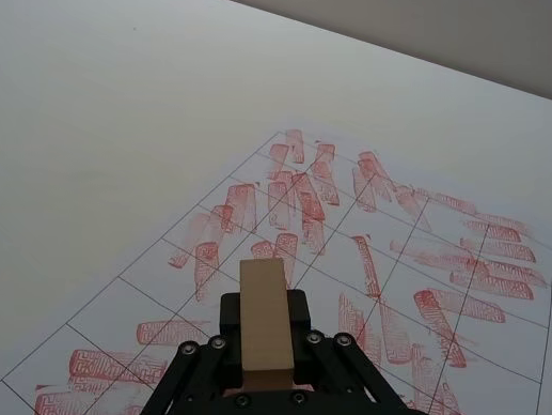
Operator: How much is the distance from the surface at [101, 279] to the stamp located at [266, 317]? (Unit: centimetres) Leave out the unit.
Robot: 9.9
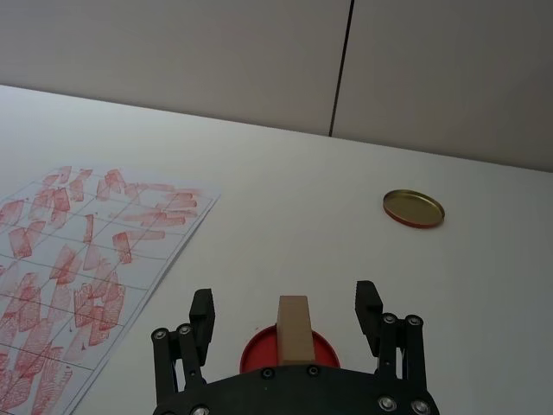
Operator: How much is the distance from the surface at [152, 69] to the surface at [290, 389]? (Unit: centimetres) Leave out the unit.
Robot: 53.2
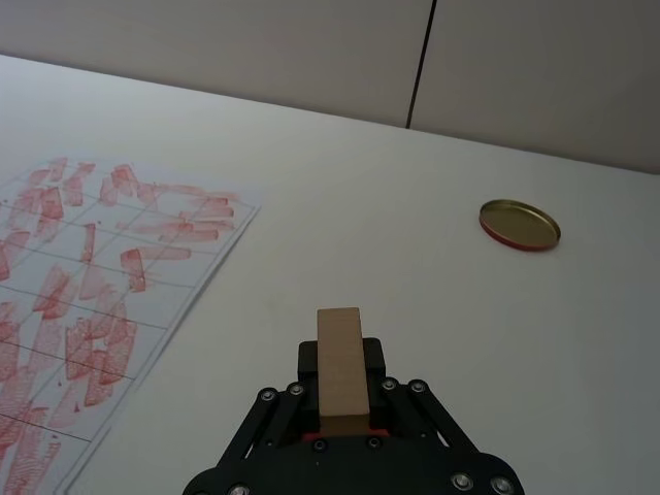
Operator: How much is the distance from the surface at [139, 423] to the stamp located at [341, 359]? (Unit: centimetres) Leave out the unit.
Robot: 10.8
